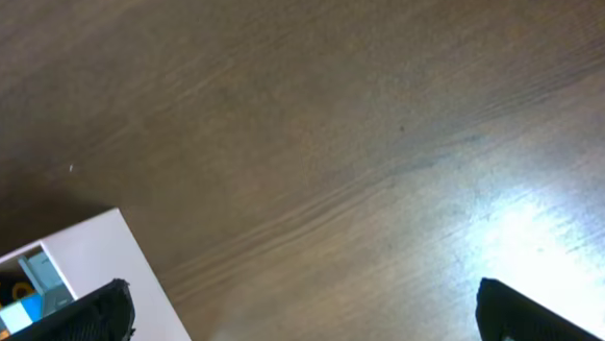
- what depth is pixel (260, 226) at
Say it as you would aloud.
- Three hundred forty-one millimetres.
- If you measured straight from pixel (228, 52) to pixel (208, 286) with a ruler, what would you get? Say it as you would aloud.
- Two hundred thirty-six millimetres.
- Let me know the depth of pixel (208, 286). Say it as you would aloud.
- Three hundred forty-eight millimetres.
